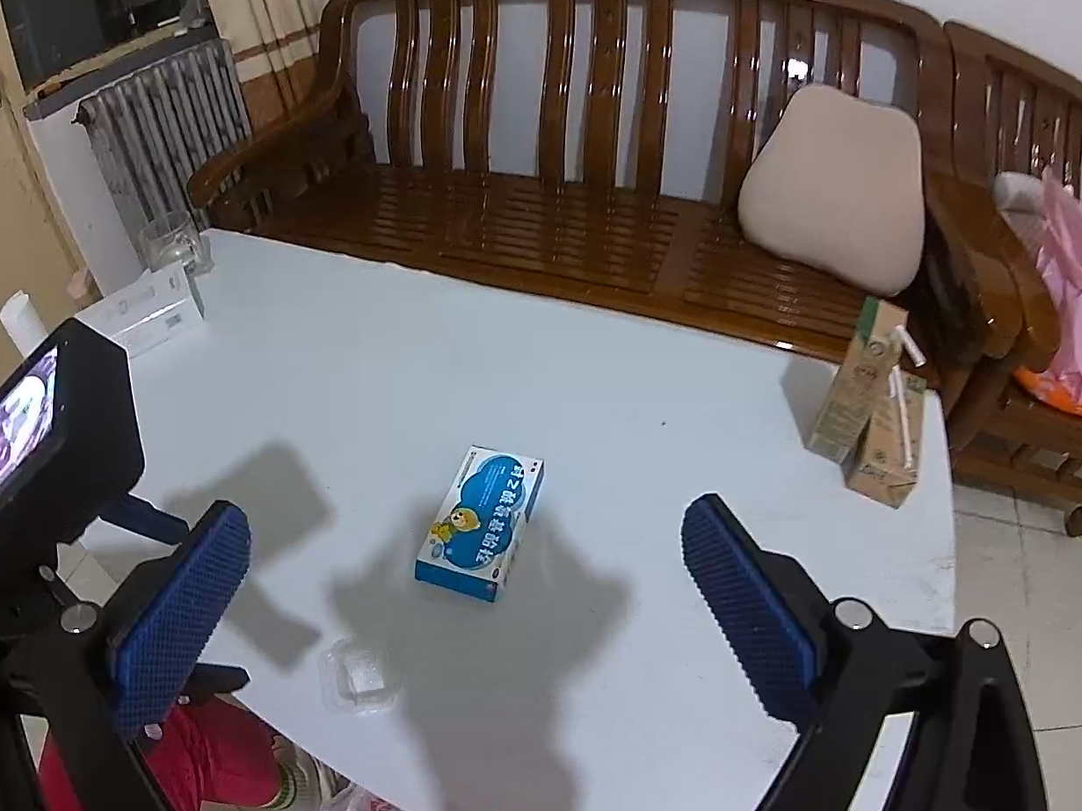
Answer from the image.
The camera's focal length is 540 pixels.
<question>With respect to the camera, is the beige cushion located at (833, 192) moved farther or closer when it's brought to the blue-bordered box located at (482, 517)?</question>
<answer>Closer.</answer>
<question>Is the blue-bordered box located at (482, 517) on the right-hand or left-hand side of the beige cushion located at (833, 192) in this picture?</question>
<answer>Left.</answer>
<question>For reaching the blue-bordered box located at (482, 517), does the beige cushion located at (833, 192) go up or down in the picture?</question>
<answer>Down.</answer>
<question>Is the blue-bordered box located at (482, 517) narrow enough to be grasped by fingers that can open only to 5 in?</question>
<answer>Yes.</answer>
